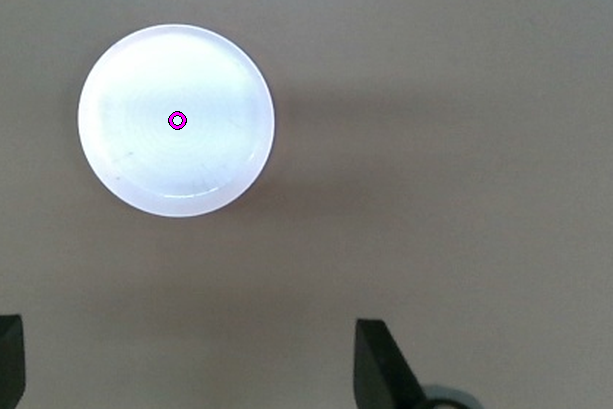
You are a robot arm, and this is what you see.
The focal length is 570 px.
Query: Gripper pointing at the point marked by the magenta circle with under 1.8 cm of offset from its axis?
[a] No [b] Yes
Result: [a]
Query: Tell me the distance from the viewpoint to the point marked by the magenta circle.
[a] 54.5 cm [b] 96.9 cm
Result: [a]
